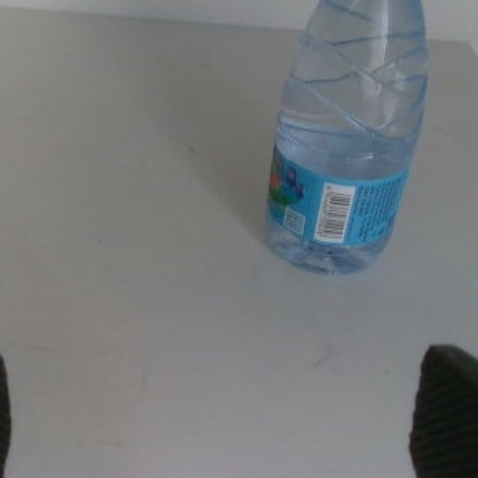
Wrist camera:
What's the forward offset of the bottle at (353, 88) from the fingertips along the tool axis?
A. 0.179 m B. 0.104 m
A
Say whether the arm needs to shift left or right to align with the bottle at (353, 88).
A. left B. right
B
